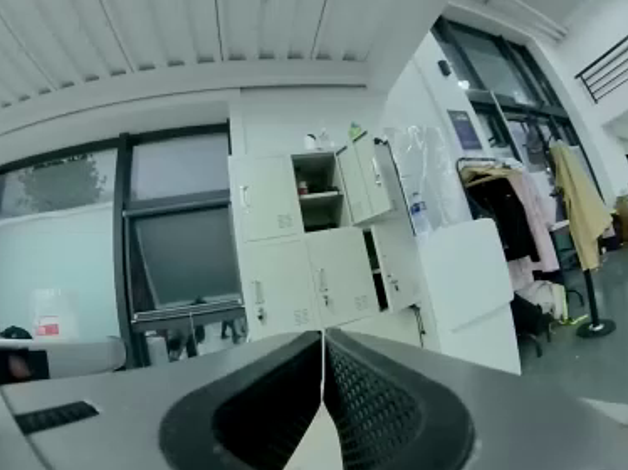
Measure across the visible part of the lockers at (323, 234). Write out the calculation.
Actual size ≈ 87.1 cm
Edges: (238, 249), (407, 220)
Size in the image = √((407 - 238)² + (249 - 220)²) = 171 px
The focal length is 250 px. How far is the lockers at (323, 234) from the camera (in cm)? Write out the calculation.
Depth = focal length · actual size / size in the image = 250 · 87.1 / 171 = 127.3 cm
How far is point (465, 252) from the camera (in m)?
1.227
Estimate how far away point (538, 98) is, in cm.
358.7
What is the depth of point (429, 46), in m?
2.634
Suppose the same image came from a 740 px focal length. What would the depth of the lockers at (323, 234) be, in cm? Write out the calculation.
Depth = focal length · actual size / size in the image = 740 · 87.1 / 171 = 376.9 cm
